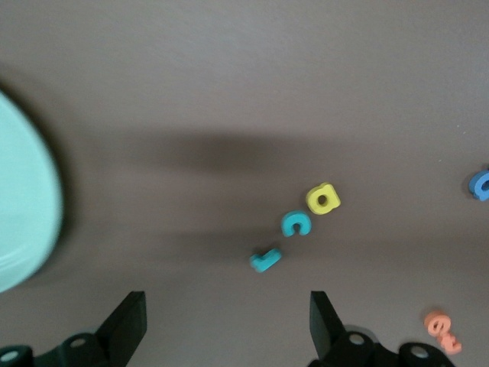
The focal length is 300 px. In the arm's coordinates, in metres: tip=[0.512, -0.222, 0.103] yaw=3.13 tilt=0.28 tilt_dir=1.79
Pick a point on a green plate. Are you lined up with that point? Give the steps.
Green plate: pixel (23, 206)
Going straight down, the gripper lands at: (227, 215)
Error right in the picture ≈ -0.168 m
Error up in the picture ≈ 0.019 m
Picture right, in the arm's axes = (cos(yaw), sin(yaw)) = (cos(3.13), sin(3.13)) = (-1.000, 0.012)
Picture up, in the arm's axes = (-sin(yaw), cos(yaw)) = (-0.012, -1.000)
Move = error right × picture right + error up × picture up = -0.168 × (-1.000, 0.012) + 0.019 × (-0.012, -1.000) = (0.168, -0.021) m
New position = tip + move = (0.512, -0.222) + (0.168, -0.021) = (0.680, -0.243) m
Length of the move = √(0.168² + (-0.021)²) = 0.169 m
Lined up (within 0.02 m)? 0.169 ≥ 0.02, so no
